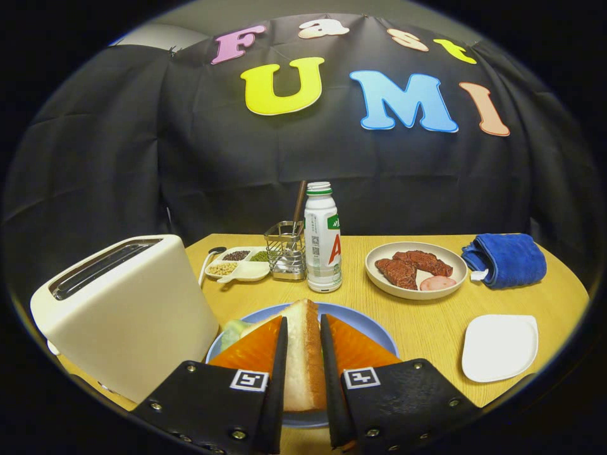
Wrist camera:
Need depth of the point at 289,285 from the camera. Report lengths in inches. 14.8
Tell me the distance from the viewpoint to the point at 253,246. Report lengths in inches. 22.1
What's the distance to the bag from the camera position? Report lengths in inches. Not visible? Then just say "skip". skip
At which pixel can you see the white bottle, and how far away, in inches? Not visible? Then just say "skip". 322,237, 12.3 inches
